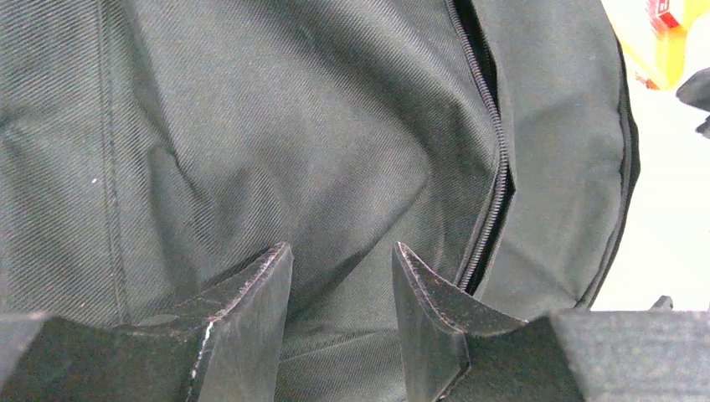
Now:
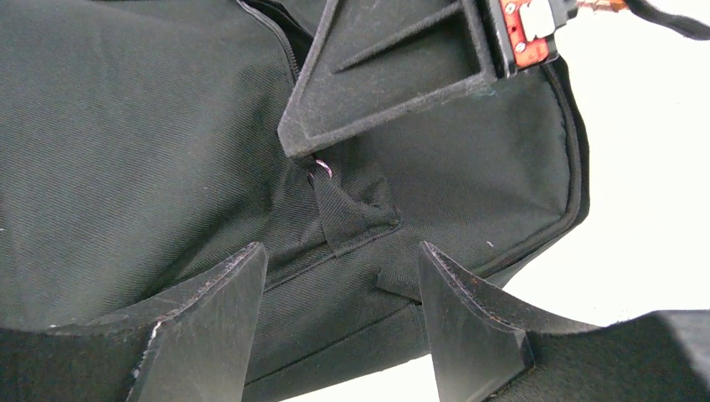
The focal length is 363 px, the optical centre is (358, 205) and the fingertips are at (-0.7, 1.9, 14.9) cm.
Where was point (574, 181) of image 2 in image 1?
[599, 276]
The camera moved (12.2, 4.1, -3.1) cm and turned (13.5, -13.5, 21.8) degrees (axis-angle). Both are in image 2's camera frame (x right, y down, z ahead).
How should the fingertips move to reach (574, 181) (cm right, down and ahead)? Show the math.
Match in image 1: (599, 276)
Lens distortion: small
With the camera's turn undone = (599, 276) rotated by (-13.5, 13.5, -21.8) degrees = (797, 251)
Disparity in x = 797 - 574 = 223 px
Pixels from centre = 797 - 358 = 439 px
Depth = (focal length * move right - pixels from centre * move ahead) / disparity = (363 * 12.2 - 439 * (-3.1)) / 223 = (4428.6 - (-1360.9)) / 223 = 5789.5 / 223 = 26.0 cm
Right of the camera = (x - centre x) * depth / focal length = (574 - 358) * 26.0 / 363 = 15.5 cm
Down from the camera = (y - centre y) * depth / focal length = (181 - 205) * 26.0 / 363 = -1.7 cm
Offset = (right, down, depth) - fingertips = (15.5, -1.7, 26.0) - (-0.7, 1.9, 14.9) = (16.2, -3.6, 11.1) cm
Is that point where the fingertips would close? no
